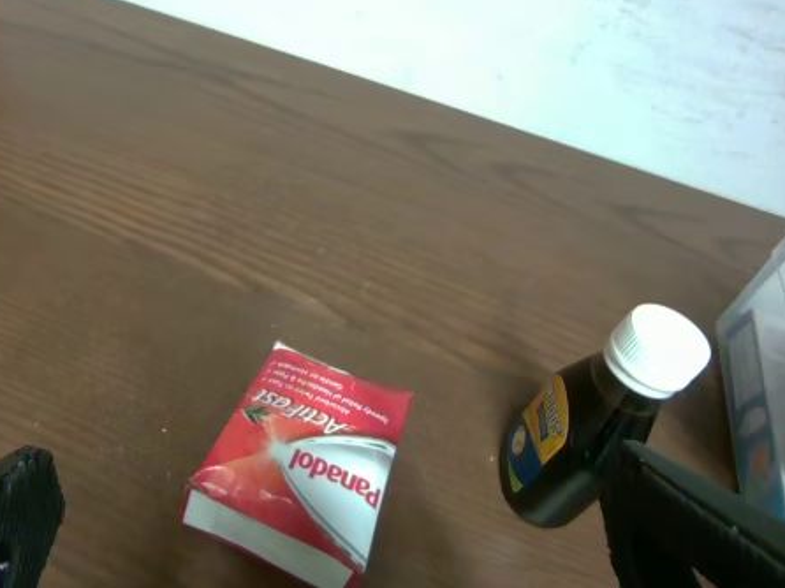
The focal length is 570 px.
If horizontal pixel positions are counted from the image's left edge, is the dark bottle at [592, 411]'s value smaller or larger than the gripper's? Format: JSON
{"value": "larger"}
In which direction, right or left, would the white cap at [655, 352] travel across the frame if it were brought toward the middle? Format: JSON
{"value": "left"}
